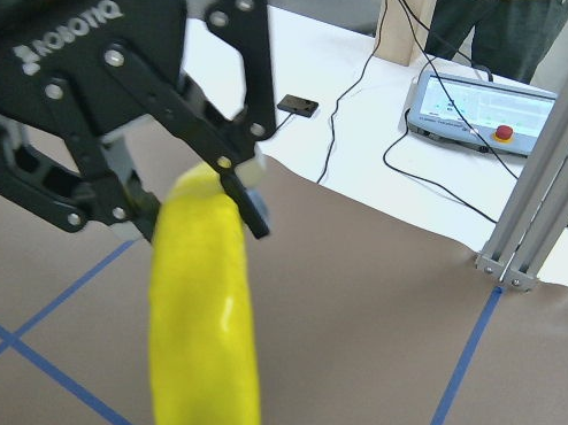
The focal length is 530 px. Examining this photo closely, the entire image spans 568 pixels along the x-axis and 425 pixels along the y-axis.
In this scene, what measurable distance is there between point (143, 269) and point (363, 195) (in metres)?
0.42

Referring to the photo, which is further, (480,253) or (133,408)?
(480,253)

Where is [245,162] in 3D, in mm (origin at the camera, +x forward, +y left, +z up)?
(206, 15, 19)

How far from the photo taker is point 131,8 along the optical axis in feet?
0.56

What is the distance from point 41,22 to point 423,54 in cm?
115.5

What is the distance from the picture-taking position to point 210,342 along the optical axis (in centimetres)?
16.5

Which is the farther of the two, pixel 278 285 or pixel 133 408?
pixel 278 285

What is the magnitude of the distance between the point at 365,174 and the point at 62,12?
798 millimetres

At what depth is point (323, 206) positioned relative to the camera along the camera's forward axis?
71.0 centimetres

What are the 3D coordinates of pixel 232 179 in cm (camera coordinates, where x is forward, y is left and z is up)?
(20.8, 2.0, 1.3)

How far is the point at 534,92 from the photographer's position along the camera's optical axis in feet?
3.67

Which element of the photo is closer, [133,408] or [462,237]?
[133,408]

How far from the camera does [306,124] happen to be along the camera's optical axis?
1045 millimetres

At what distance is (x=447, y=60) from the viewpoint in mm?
1353

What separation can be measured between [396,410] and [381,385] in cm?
2.8

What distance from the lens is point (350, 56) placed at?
125.9 centimetres

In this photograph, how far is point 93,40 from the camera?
174 millimetres

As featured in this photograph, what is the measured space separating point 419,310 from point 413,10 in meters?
0.81

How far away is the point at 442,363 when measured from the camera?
0.55 m

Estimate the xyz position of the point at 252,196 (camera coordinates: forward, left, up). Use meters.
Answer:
(0.217, 0.013, 0.006)

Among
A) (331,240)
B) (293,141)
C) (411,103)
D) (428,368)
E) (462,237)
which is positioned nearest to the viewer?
(428,368)

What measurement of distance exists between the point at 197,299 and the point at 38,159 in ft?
0.32

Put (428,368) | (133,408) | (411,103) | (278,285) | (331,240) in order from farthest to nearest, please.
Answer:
(411,103) > (331,240) > (278,285) > (428,368) > (133,408)
